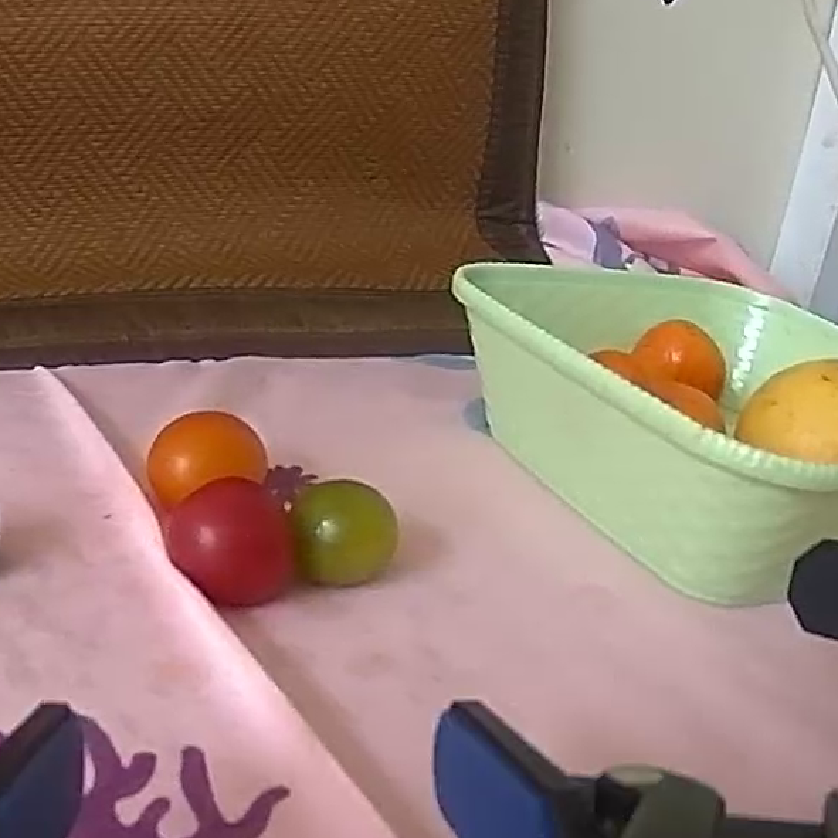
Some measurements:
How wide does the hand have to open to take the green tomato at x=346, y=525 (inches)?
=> 1.0
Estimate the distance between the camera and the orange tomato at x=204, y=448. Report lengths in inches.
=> 10.9
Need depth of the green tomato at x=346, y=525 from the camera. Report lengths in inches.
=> 10.1
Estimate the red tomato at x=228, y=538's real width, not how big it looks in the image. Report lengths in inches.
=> 1.2
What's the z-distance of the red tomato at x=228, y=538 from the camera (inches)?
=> 9.5
